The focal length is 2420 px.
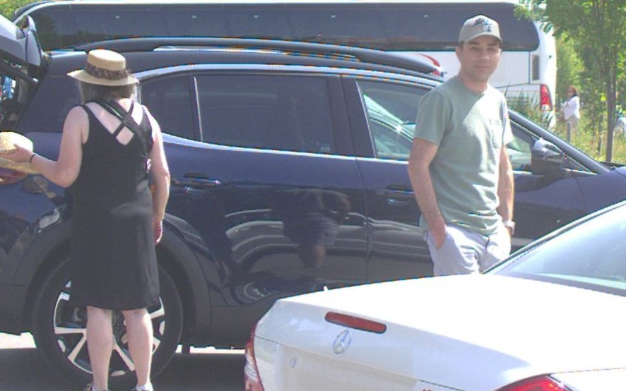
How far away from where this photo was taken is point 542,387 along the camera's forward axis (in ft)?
17.9

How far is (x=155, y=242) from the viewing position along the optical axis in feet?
34.7

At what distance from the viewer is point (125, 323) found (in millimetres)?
10596

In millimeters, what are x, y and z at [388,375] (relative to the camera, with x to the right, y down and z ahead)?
(179, 427, 5785)

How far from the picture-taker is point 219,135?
1147 cm

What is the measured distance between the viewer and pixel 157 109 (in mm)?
10653

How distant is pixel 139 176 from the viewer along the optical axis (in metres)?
10.5

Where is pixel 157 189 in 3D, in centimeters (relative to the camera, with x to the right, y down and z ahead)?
(-68, -3, 1060)

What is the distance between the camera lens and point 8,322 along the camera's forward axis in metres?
11.3

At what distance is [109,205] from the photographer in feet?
34.6

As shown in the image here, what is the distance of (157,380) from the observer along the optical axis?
1068 cm
